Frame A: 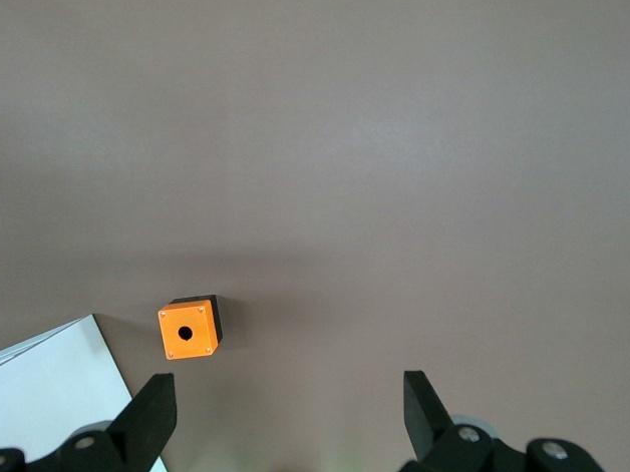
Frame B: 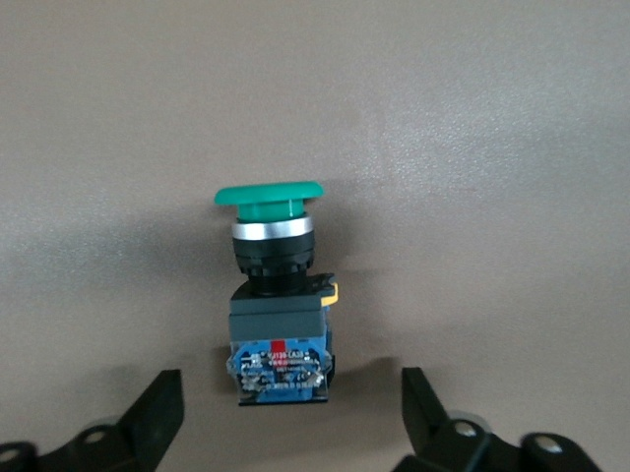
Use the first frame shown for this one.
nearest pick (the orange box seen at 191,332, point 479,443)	Point 479,443
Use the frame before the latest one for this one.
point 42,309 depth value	650mm
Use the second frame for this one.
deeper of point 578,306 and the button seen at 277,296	Point 578,306
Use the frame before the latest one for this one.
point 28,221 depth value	629mm
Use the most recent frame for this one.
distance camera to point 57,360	167mm
